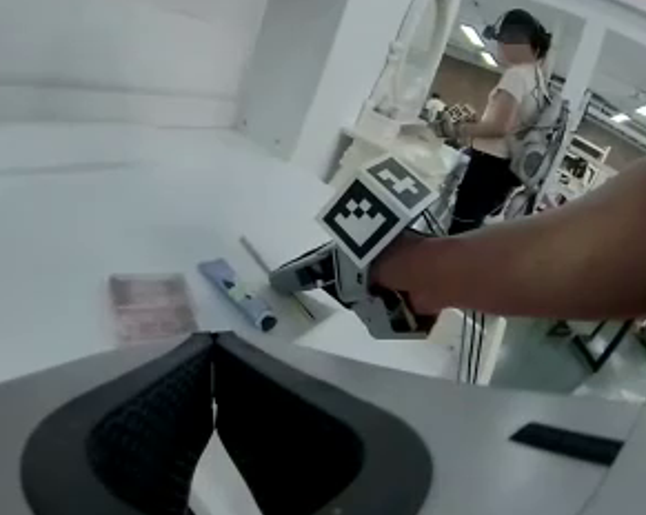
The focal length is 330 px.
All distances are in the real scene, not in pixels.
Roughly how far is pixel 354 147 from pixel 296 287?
125.1 centimetres

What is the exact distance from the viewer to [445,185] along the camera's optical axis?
1694 mm

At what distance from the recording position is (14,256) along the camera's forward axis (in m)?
0.252

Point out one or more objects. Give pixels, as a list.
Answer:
- person [511,98]

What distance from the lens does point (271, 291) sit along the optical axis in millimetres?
414

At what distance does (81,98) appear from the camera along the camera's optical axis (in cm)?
48.9

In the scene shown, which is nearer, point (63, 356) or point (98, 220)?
point (63, 356)

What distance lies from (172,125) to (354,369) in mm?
794

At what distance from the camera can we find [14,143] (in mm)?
367

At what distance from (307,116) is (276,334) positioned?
584 millimetres

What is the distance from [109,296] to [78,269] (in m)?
0.051

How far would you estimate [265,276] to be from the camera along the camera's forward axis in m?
0.431

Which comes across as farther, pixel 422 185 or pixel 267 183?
pixel 267 183

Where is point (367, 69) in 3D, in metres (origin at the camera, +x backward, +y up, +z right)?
(-1.355, 0.791, 0.233)

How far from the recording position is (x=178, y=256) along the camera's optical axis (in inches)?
15.02

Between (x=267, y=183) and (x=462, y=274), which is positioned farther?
(x=267, y=183)

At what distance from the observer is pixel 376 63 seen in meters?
1.385

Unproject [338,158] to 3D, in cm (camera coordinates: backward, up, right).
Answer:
(-163.7, 47.4, 8.9)
